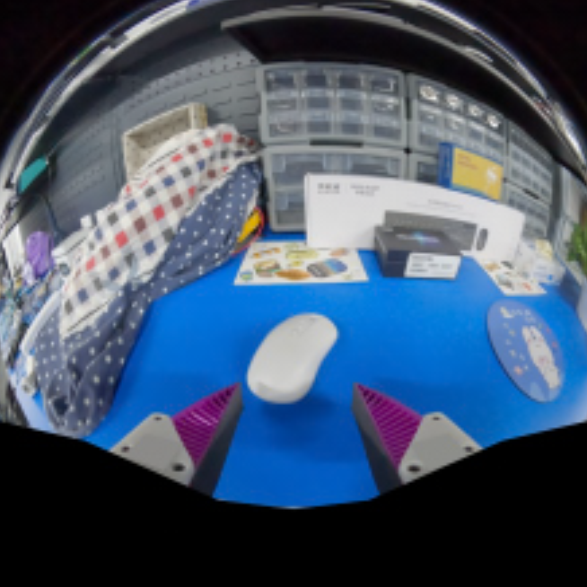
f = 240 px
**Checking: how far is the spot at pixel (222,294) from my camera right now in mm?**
345mm

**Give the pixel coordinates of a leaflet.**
(297,265)

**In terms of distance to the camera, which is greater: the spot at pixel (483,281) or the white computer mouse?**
the spot at pixel (483,281)

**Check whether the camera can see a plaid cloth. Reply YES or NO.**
YES

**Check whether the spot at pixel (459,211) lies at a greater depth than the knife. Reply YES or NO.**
no knife visible

